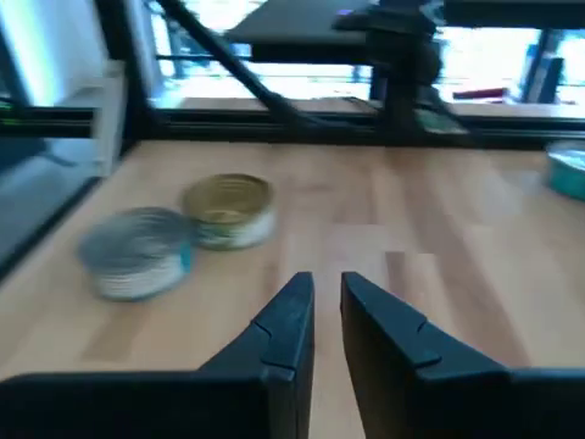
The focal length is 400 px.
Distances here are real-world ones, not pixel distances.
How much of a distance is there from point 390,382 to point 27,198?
50.2 centimetres

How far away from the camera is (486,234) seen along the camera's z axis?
1.231 feet

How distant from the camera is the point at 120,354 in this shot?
10.62 inches

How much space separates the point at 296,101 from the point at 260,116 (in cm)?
7.6

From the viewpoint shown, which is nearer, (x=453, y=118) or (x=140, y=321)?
(x=140, y=321)

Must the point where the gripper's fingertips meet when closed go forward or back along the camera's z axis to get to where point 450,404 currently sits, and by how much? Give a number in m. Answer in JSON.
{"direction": "back", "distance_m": 0.061}

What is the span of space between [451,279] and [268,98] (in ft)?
1.197

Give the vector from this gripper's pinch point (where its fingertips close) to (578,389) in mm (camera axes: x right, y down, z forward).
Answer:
(14, -4, -74)

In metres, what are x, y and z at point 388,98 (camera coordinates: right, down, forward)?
(0.123, -0.156, 0.509)

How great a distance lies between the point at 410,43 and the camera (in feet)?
1.478

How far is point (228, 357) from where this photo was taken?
2.44 inches

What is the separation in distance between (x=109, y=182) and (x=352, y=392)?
378 mm

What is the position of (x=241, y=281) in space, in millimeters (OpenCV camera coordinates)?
(-42, 51, 327)

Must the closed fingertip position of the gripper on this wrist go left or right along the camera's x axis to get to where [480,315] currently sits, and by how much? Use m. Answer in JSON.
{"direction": "right", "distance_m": 0.130}

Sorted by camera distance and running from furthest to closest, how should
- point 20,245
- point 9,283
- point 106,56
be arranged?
point 106,56
point 20,245
point 9,283

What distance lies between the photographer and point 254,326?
7.3cm

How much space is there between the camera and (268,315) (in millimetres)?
78

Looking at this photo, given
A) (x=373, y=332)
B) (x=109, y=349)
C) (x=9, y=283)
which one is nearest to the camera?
(x=373, y=332)

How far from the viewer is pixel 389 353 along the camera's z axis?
2.67 inches

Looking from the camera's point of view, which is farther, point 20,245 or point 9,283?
point 20,245

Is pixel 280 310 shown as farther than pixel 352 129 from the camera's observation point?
No

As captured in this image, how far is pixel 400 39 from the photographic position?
0.451 metres

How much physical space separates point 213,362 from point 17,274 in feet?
1.169

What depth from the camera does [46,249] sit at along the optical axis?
368 millimetres

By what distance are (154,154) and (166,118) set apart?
0.286 feet

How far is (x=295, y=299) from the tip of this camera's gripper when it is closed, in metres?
0.026

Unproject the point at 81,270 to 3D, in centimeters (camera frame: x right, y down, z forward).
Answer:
(-18.3, 4.4, 34.2)
